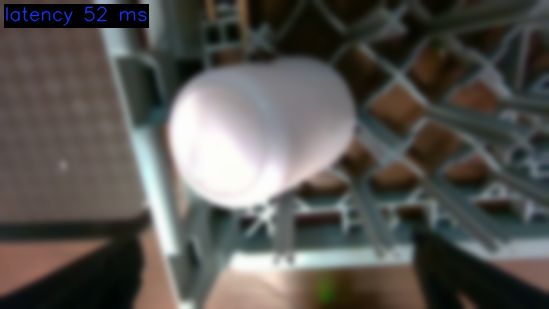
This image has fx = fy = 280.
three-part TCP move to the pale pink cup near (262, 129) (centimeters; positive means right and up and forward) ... -0.3, 3.8, 2.1
